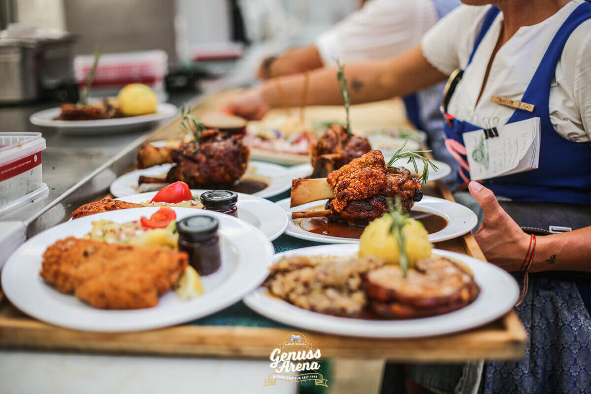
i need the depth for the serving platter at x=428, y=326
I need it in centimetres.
58.3 cm
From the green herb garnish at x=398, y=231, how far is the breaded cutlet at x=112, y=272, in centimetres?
29.4 cm
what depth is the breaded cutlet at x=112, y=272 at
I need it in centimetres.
62.5 cm
